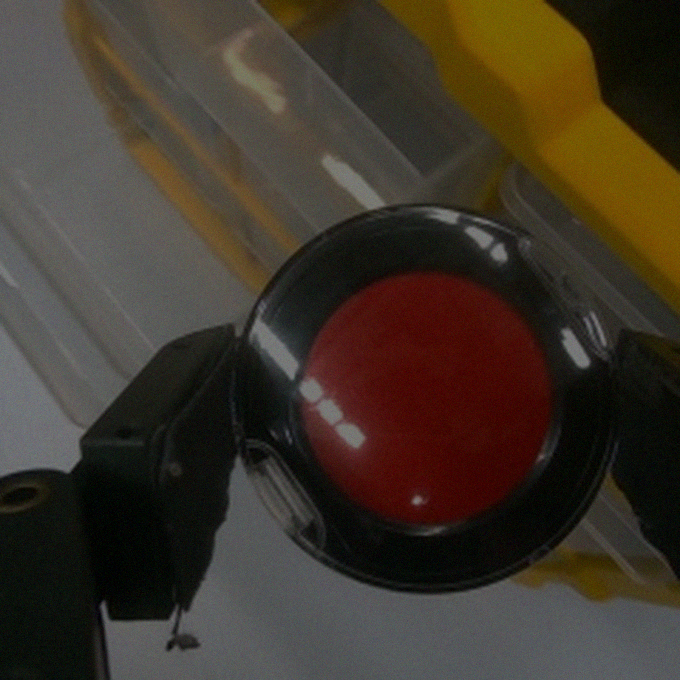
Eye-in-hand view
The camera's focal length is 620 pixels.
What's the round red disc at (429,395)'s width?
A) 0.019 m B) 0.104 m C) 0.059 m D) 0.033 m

D

